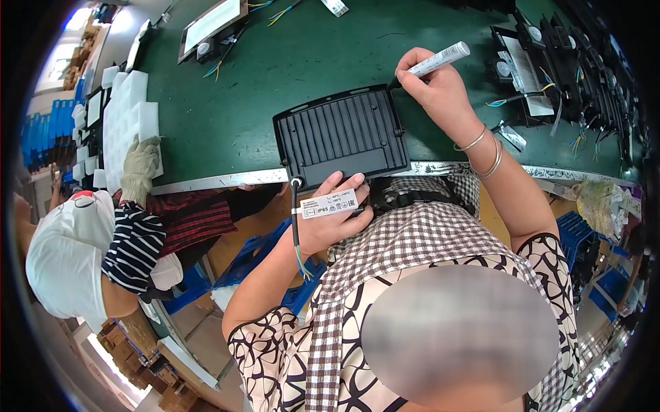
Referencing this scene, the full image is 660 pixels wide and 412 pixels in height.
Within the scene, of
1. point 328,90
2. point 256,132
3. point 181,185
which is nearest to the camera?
point 328,90

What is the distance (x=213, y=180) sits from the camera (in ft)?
1.16

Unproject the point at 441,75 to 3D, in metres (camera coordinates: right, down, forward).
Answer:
(0.112, -0.140, 0.173)

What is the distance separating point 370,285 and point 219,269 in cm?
172.7

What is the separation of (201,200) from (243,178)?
0.31m

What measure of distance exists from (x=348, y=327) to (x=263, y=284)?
7.86 inches

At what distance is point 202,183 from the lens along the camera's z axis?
359mm

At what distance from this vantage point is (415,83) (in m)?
0.18

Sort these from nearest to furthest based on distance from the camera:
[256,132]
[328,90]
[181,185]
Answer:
1. [328,90]
2. [256,132]
3. [181,185]

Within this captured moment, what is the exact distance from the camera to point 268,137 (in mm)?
324

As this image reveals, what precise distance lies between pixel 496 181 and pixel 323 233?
24.2cm

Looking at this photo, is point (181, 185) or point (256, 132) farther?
point (181, 185)

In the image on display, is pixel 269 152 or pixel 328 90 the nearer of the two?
pixel 328 90

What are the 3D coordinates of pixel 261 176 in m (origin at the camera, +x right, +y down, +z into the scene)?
(-0.125, -0.049, 0.335)

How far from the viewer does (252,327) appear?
0.26m

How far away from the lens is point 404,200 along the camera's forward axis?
0.31 m

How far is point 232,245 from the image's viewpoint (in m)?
1.40

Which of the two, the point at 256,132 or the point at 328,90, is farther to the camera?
the point at 256,132

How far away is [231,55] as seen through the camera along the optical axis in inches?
11.40

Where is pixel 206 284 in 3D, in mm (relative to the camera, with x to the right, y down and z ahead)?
(-1010, 609, 1326)

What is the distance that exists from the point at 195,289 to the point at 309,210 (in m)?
1.55

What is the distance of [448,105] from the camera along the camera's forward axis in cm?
18.5

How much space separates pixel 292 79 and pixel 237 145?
0.494 ft
